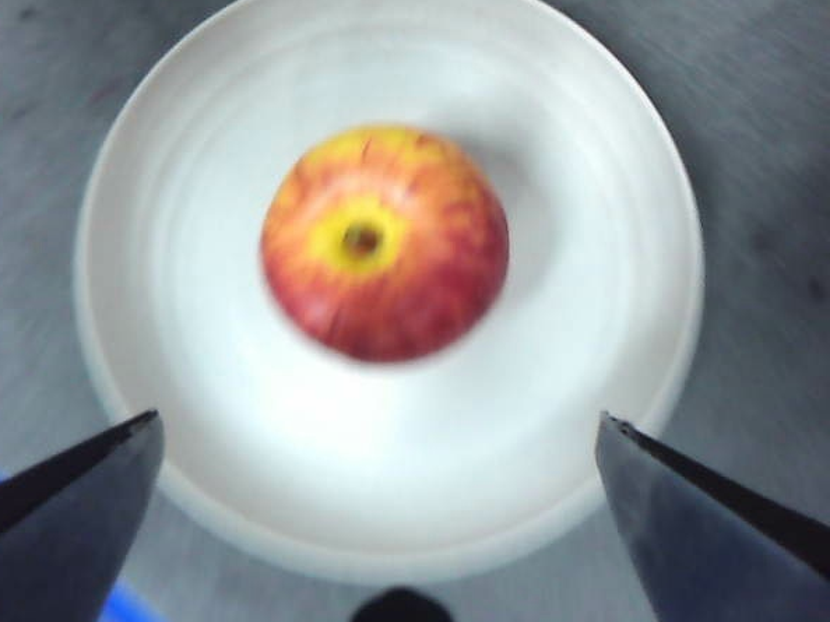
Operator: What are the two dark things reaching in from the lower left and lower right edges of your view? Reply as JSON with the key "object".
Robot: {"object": "gripper fingers"}
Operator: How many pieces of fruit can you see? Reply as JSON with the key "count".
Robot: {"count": 1}
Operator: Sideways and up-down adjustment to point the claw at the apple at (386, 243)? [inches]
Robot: That's 0.1 inches left and 1.1 inches up.
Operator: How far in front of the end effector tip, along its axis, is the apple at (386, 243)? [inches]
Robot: Looks like 1.7 inches.
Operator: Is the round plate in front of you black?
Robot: No, the round plate is white.
